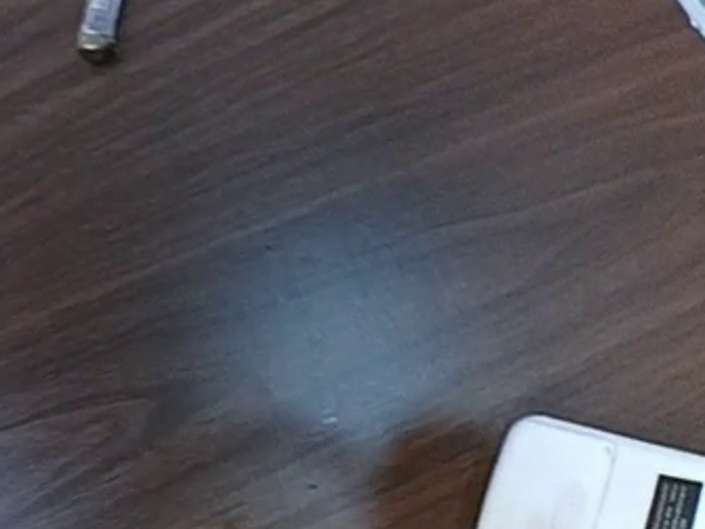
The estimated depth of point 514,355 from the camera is 23.9 centimeters.
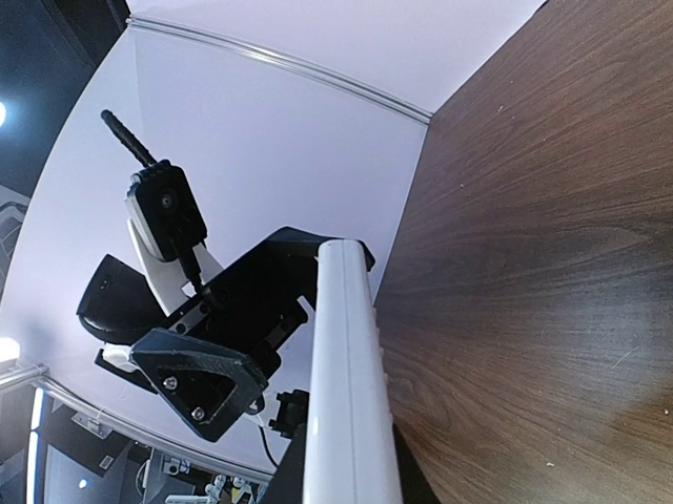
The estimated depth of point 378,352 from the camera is 8.2 centimeters.
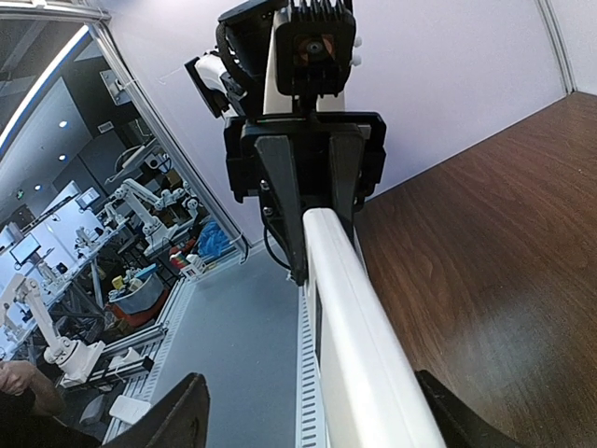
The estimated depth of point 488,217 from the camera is 44.1 centimeters.
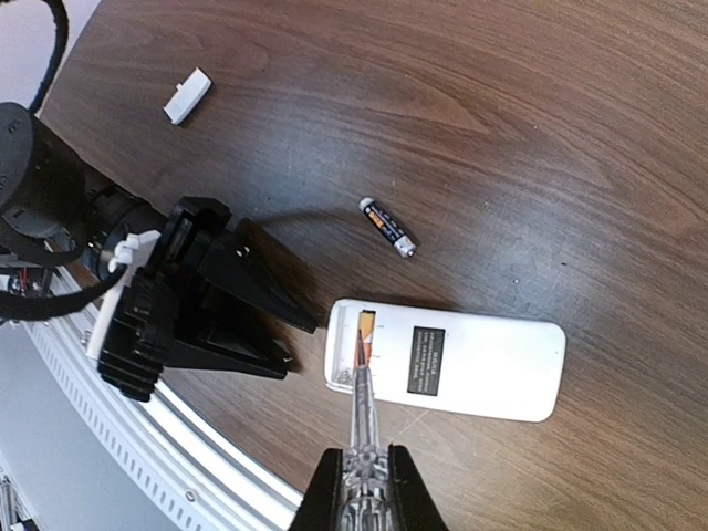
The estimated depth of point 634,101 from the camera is 18.0 centimeters.
